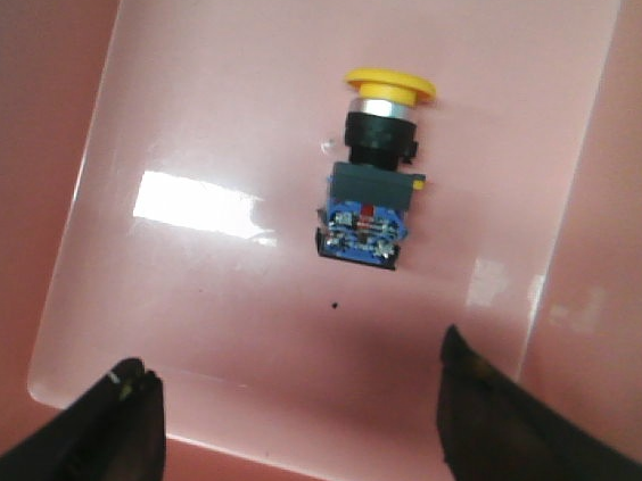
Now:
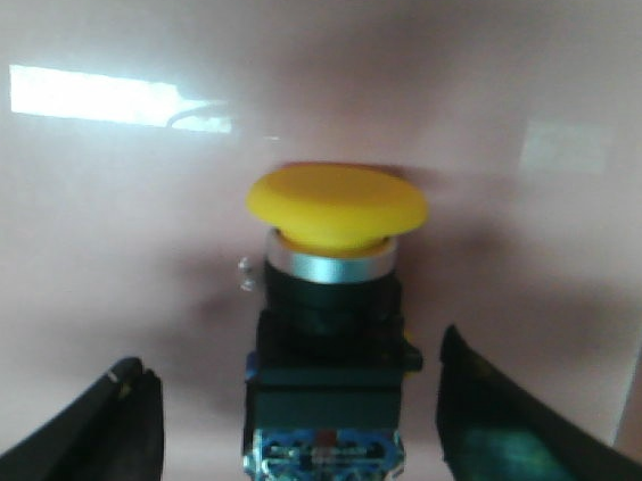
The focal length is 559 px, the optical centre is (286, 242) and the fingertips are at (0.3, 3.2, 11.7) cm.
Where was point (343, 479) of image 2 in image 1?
[372, 241]
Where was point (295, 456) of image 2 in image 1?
[348, 220]
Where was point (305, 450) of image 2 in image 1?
[355, 217]
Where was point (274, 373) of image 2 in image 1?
[346, 167]
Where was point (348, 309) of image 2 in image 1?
[391, 132]
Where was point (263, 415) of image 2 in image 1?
[336, 190]
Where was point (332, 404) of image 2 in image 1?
[374, 188]
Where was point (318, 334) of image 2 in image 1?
[372, 147]
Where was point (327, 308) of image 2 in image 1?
[380, 130]
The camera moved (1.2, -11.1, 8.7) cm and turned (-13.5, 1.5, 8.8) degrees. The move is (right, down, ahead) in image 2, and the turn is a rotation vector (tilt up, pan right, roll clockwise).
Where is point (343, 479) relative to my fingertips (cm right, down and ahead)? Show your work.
Same point in image 1: (372, 241)
Lens distortion: small
Corrected for the turn = (372, 241) rotated by (13.5, -1.5, -8.8) degrees = (348, 95)
Parallax in y = 95 - 479 = -384 px
Pixels from centre = 95 - 242 = -147 px
Depth = (focal length * move down - pixels from centre * move ahead) / parallax = (559 * (-11.1) - (-147) * 8.7) / (-384) = (-6204.9 - (-1278.9)) / (-384) = -4926 / (-384) = 12.8 cm
Right of the camera = (x - centre x) * depth / focal length = (343 - 286) * 12.8 / 559 = 1.3 cm
Down from the camera = (y - centre y) * depth / focal length = (479 - 242) * 12.8 / 559 = 5.4 cm
Offset = (right, down, depth) - fingertips = (1.3, 5.4, 12.8) - (0.3, 3.2, 11.7) = (1.0, 2.2, 1.1) cm
Would the fingertips close on that exact spot? no
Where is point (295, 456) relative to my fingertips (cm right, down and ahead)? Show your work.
Same point in image 1: (348, 220)
Lens distortion: small
Corrected for the turn = (348, 220) rotated by (13.5, -1.5, -8.8) degrees = (321, 76)
Parallax in y = 76 - 456 = -380 px
Pixels from centre = 76 - 242 = -166 px
Depth = (focal length * move down - pixels from centre * move ahead) / parallax = (559 * (-11.1) - (-166) * 8.7) / (-380) = (-6204.9 - (-1444.2)) / (-380) = -4760.7 / (-380) = 12.5 cm
Right of the camera = (x - centre x) * depth / focal length = (295 - 286) * 12.5 / 559 = 0.2 cm
Down from the camera = (y - centre y) * depth / focal length = (456 - 242) * 12.5 / 559 = 4.8 cm
Offset = (right, down, depth) - fingertips = (0.2, 4.8, 12.5) - (0.3, 3.2, 11.7) = (-0.1, 1.6, 0.8) cm
Would the fingertips close on that exact spot? maybe
